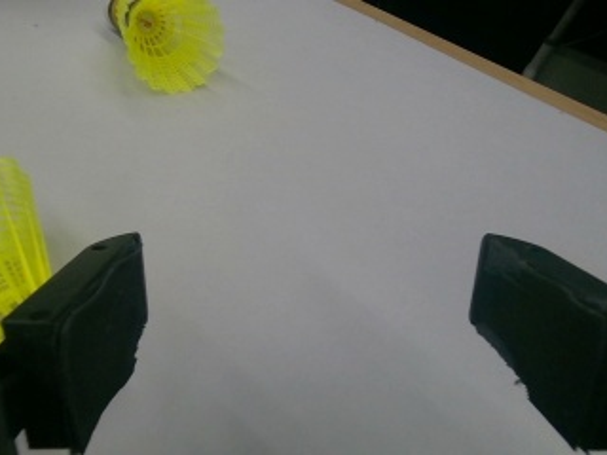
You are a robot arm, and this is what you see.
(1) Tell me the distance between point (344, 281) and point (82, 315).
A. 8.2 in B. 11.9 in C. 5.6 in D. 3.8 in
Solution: C. 5.6 in
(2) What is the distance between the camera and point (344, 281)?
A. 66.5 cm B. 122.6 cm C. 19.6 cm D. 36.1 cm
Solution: C. 19.6 cm
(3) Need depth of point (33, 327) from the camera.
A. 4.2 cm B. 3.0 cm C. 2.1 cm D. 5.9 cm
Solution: D. 5.9 cm
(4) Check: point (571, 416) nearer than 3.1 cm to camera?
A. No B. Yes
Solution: A. No
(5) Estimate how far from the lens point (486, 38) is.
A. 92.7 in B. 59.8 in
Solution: B. 59.8 in
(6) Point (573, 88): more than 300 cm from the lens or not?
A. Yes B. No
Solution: B. No
